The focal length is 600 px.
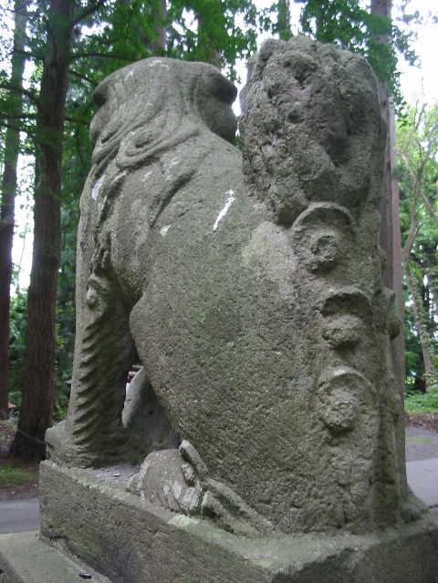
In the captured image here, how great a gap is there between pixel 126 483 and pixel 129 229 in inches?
31.9

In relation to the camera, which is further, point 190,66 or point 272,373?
point 190,66

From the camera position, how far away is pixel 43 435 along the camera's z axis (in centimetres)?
563

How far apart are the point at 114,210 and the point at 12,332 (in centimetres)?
1067

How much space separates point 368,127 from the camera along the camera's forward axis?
1557 mm

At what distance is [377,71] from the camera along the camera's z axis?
17.3ft

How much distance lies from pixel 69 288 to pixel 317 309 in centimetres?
1049

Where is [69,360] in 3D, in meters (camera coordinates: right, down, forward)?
(-2.72, 1.25, 10.97)

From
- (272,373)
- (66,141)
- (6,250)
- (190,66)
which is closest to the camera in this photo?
(272,373)

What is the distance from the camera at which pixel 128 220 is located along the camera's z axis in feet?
6.37

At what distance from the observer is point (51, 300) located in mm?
5711

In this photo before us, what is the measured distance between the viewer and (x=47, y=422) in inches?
224

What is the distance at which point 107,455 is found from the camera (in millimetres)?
2143

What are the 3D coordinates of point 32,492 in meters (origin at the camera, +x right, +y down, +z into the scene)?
(-1.49, 1.61, 4.81)

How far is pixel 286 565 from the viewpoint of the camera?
1239 millimetres

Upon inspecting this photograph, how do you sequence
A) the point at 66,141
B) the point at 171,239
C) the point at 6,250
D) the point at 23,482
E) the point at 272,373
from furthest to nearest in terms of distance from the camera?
the point at 6,250, the point at 66,141, the point at 23,482, the point at 171,239, the point at 272,373

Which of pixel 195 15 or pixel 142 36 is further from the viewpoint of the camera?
pixel 142 36

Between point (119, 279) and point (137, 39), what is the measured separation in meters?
4.59

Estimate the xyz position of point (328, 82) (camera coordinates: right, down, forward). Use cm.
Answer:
(27, -52, 150)

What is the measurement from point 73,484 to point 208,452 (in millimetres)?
691

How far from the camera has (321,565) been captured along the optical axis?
1.26 metres

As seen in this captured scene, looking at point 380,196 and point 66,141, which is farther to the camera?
point 66,141

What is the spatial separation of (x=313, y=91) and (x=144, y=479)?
1.16 m
